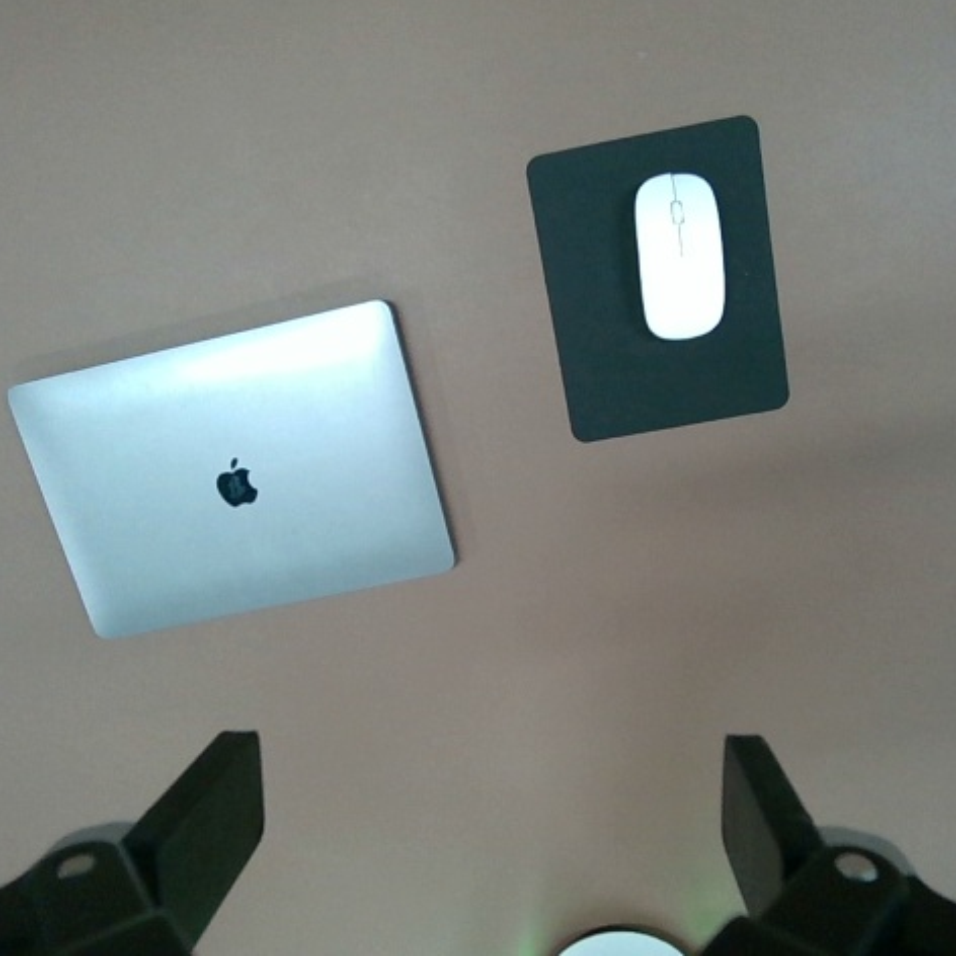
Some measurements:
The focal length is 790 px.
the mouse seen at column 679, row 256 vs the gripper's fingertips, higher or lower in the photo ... Higher
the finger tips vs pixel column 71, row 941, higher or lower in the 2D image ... Higher
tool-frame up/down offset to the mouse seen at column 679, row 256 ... 0.182 meters up
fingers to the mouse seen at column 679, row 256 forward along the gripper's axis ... 0.397 meters
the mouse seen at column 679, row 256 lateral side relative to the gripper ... Right
